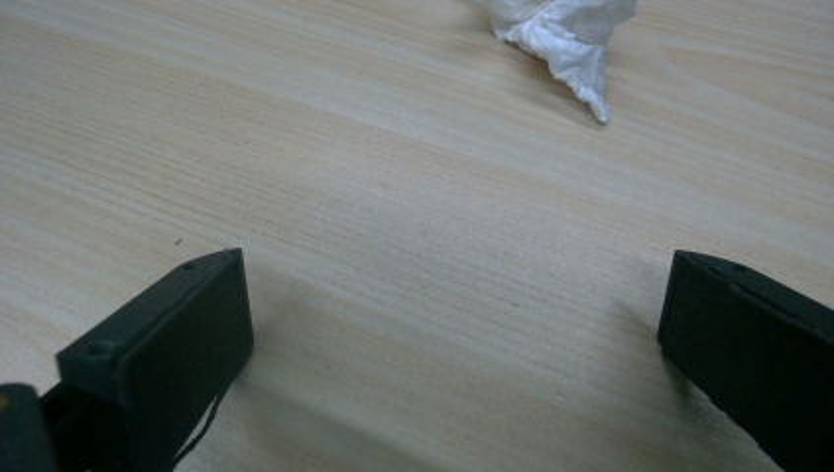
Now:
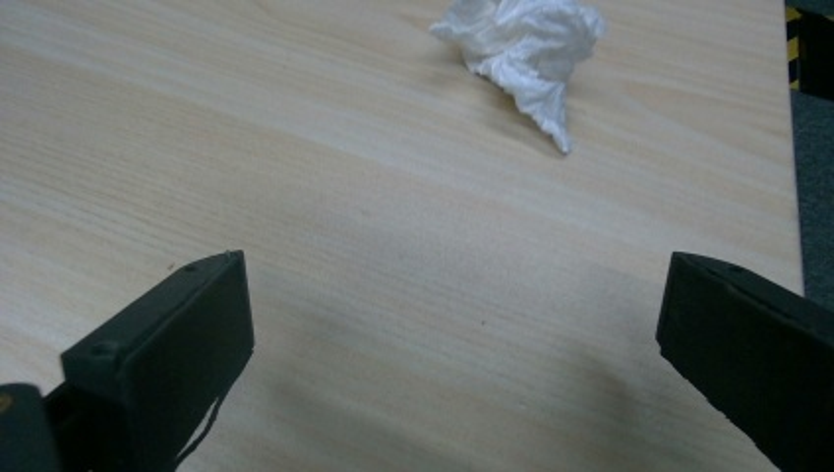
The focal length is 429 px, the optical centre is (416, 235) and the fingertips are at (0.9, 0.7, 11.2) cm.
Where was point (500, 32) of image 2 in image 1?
out of view
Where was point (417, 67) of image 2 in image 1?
[442, 36]
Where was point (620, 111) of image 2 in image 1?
[664, 79]
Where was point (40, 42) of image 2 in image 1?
[50, 14]
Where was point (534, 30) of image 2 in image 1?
out of view
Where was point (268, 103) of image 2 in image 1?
[283, 73]
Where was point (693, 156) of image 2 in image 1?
[747, 127]
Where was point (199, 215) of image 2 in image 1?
[209, 189]
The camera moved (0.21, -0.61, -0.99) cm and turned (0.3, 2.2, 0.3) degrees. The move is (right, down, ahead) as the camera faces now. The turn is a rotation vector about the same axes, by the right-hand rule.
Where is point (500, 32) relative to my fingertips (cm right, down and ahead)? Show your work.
Match in image 1: out of view, so can't triangulate
Depth ≈ 13.9 cm
Right of the camera = (x - centre x) · depth / focal length = (500 - 416) · 13.9 / 429 = 2.7 cm
Down from the camera = (y - centre y) · depth / focal length = (32 - 235) · 13.9 / 429 = -6.6 cm
Offset = (right, down, depth) - fingertips = (2.7, -6.6, 13.9) - (0.9, 0.7, 11.2) = (1.8, -7.3, 2.7) cm
Is that point where the fingertips would close? no
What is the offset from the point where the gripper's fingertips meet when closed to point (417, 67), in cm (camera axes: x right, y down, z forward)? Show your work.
Match in image 1: (442, 36)
Lens distortion: small
Corrected for the turn = (442, 36) rotated by (-0.3, -2.2, -0.3) degrees = (424, 39)
Shift in y = 39 - 67 = -28 px
Pixels from centre = 39 - 235 = -196 px
Depth = (focal length · move down - pixels from centre · move ahead) / shift = (429 · (-0.61) - (-196) · (-0.99)) / (-28) = (-261.69 - 194.04) / (-28) = -455.73 / (-28) = 16.3 cm
Right of the camera = (x - centre x) · depth / focal length = (417 - 416) · 16.3 / 429 = 0.0 cm
Down from the camera = (y - centre y) · depth / focal length = (67 - 235) · 16.3 / 429 = -6.4 cm
Offset = (right, down, depth) - fingertips = (0.0, -6.4, 16.3) - (0.9, 0.7, 11.2) = (-0.9, -7.1, 5.1) cm
Is that point where the fingertips would close? no
